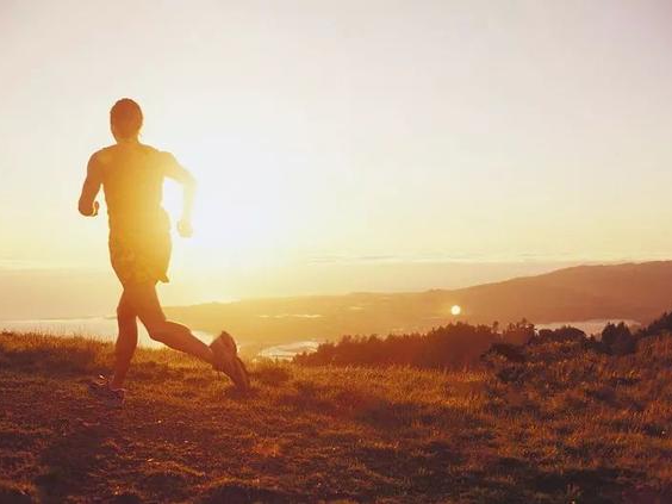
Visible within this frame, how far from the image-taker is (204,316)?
155ft

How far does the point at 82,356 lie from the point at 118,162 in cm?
485

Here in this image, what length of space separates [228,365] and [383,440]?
2.01m

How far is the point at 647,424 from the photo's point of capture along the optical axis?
8.12 metres

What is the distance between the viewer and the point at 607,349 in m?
14.1

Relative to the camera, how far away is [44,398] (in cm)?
767

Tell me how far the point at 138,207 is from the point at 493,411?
487 centimetres

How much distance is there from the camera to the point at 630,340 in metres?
14.6

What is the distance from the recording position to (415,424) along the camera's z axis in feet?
25.5

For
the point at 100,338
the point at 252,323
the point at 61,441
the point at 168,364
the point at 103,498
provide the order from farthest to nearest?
the point at 252,323
the point at 100,338
the point at 168,364
the point at 61,441
the point at 103,498

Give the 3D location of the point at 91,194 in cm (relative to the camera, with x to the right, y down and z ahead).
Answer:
(-237, -55, 686)

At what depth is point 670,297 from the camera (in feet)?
200

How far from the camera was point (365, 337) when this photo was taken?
19.6 meters

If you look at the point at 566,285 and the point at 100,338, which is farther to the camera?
the point at 566,285

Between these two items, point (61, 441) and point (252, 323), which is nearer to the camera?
point (61, 441)

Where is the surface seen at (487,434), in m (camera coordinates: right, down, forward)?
(1.62, 1.94, 7.54)

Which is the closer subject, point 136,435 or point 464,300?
point 136,435

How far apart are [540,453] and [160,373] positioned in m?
5.41

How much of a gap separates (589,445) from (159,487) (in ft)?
13.8

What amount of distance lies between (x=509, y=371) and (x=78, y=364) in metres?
6.59

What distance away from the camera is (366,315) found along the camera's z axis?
164 ft

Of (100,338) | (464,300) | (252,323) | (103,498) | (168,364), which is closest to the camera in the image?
(103,498)

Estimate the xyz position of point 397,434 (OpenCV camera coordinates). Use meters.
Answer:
(0.65, 1.92, 7.44)
